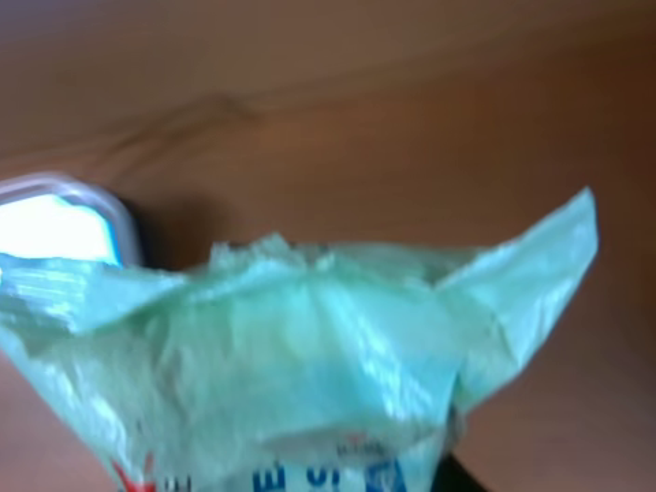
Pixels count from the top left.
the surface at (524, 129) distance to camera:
34 cm
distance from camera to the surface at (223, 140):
36 cm
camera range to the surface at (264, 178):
35 cm
